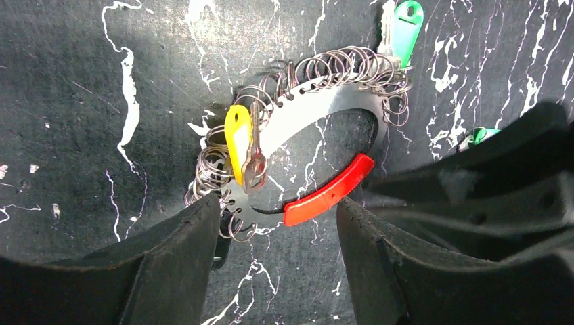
Ranking the objects by how close they appear to the image's bottom edge, closest first, does the small green-tagged key at x=407, y=25 rank above the red plastic segment? -> no
Should a gripper that must stay clear of the small green-tagged key at x=407, y=25 avoid moving left from the red plastic segment, as seen by the camera? -> no
If paper is unrolled rightward across the image from beyond both, which of the small green-tagged key at x=407, y=25 or the red plastic segment vanishes under it second? -> the small green-tagged key
